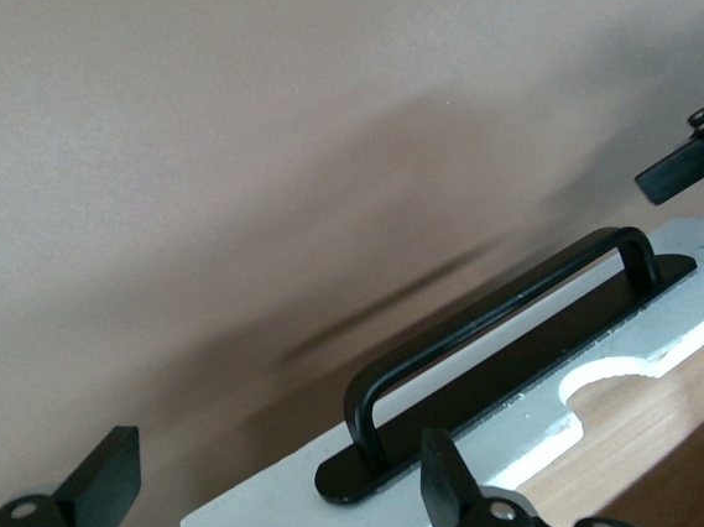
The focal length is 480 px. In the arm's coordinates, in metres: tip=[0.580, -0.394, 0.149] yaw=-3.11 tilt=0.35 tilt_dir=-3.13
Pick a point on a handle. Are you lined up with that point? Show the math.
Handle: pixel (416, 354)
Spot straight below the gripper: (214, 335)
Error right in the image: about 0.061 m
Error up in the image: about 0.019 m (measured parallel to the ground, though from here the point appears below the landing spot)
Image right, in the arm's axes = (cos(yaw), sin(yaw)) = (cos(-3.11), sin(-3.11)) = (-1.000, -0.032)
Image up, in the arm's axes = (-sin(yaw), cos(yaw)) = (0.032, -1.000)
Move = error right * image right + error up * image up = 0.061 * (-1.000, -0.032) + 0.019 * (0.032, -1.000) = (-0.060, -0.021) m
Target = tip + move = (0.580, -0.394) + (-0.060, -0.021) = (0.520, -0.415) m
Length of the move = sqrt((-0.060)^2 + (-0.021)^2) = 0.064 m
Lined up (within 0.02 m)? 0.064 >= 0.02, so no
